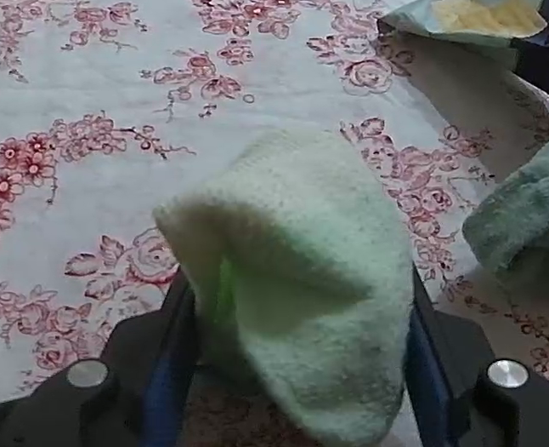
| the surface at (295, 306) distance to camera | 9 centimetres |
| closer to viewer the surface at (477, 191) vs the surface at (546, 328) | the surface at (546, 328) |
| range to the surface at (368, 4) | 21 centimetres |
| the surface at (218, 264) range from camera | 9 centimetres |
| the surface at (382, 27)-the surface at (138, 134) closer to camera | the surface at (138, 134) |
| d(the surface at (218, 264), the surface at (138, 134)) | 8 centimetres |
